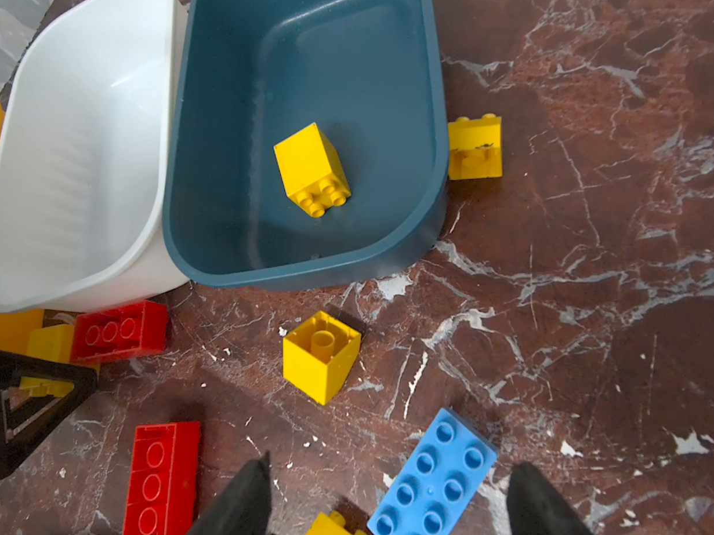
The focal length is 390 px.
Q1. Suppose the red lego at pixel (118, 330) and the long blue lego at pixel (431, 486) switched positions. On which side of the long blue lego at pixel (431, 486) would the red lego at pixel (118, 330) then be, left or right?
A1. Right

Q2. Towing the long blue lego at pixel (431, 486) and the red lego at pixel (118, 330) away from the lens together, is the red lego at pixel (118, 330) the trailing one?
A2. No

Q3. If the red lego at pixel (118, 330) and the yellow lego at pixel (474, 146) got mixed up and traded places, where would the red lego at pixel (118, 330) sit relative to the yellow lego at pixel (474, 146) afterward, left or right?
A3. Right

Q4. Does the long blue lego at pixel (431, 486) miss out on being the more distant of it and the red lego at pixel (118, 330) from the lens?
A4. Yes

